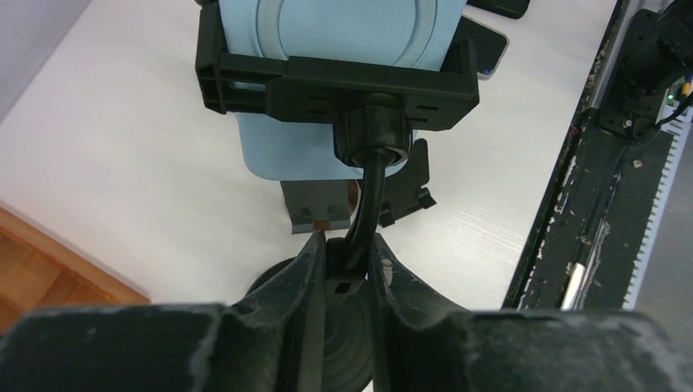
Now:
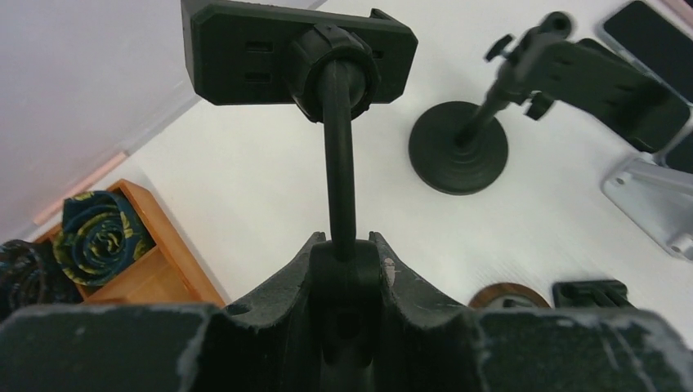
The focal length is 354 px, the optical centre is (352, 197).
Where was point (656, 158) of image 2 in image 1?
hidden
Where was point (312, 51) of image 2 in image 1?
moved
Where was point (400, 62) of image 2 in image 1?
moved
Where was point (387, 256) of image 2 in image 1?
on the gripper
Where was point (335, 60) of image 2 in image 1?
moved
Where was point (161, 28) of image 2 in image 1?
out of view
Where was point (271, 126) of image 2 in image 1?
[85, 110]
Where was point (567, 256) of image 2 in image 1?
hidden
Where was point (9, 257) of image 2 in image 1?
out of view
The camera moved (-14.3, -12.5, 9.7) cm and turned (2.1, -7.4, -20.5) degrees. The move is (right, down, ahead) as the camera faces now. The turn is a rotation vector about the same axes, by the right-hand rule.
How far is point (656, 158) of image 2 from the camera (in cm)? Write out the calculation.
Same point in image 1: hidden, so can't triangulate
Estimated depth ≈ 38.7 cm
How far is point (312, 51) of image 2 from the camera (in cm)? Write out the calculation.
Same point in image 1: it moved, so can't triangulate
Estimated depth ≈ 9.9 cm
